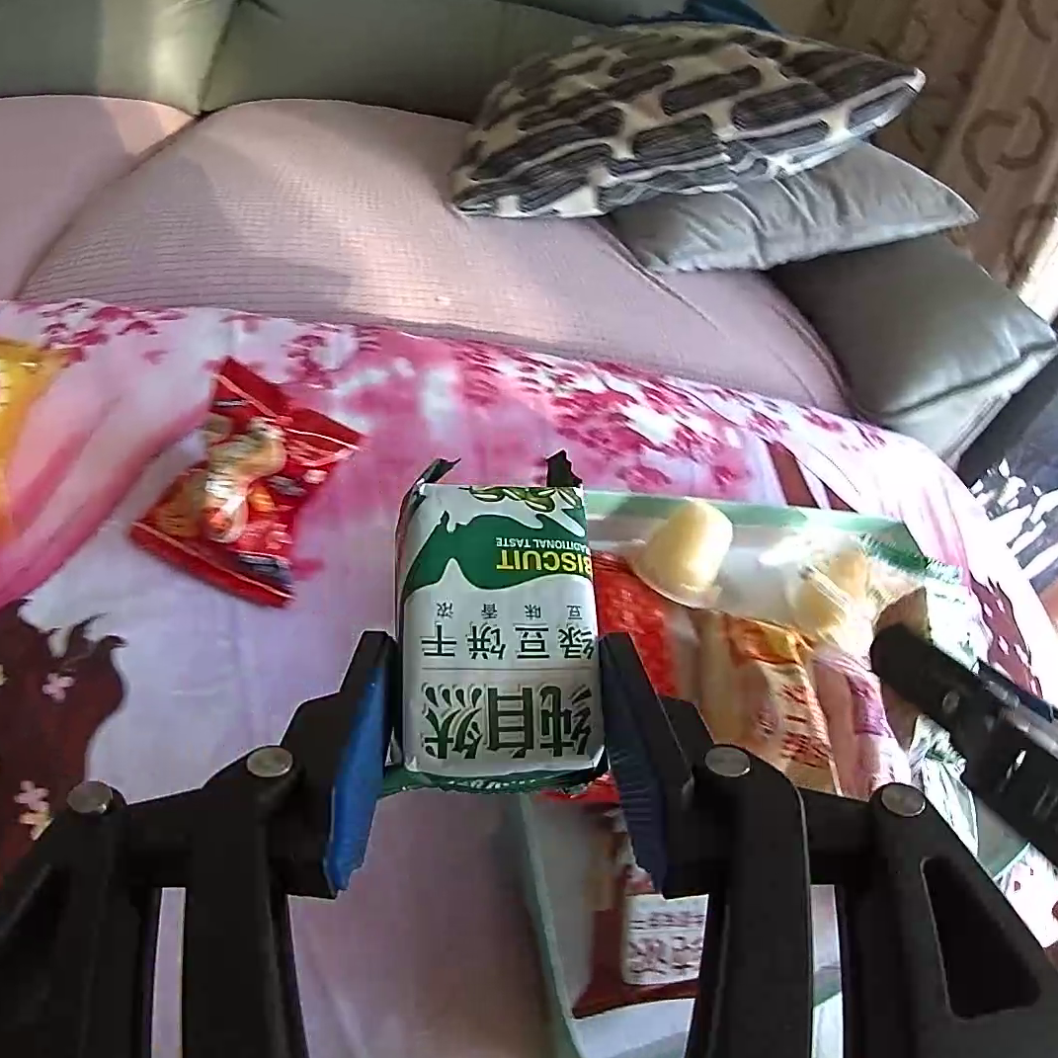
Query: Which side of the box @ <838, 520> is the green-and-white biscuit pack on in the image, left or right?
Options: left | right
Result: left
Query: Which direction on screen, down or up, brings the box @ <838, 520> to the grey cushion @ <789, 209>?
Options: down | up
Result: up
Query: Compared with the green-and-white biscuit pack, is the grey cushion @ <789, 209> on the right or the left in the picture?
Options: left | right
Result: right
Query: Hey, can you tell me if the green-and-white biscuit pack is narrower than 2cm?
Options: No | Yes
Result: No
